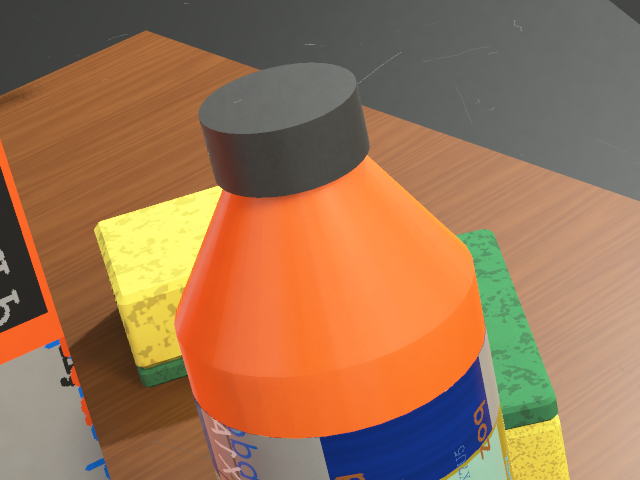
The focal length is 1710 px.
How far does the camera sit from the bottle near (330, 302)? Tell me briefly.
Somewhere near 0.310 meters.
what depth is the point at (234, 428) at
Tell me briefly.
About 0.324 meters from the camera.
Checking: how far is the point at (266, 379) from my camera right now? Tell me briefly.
That's 0.313 meters.
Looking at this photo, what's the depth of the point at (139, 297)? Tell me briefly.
The point at (139, 297) sits about 0.489 meters away.
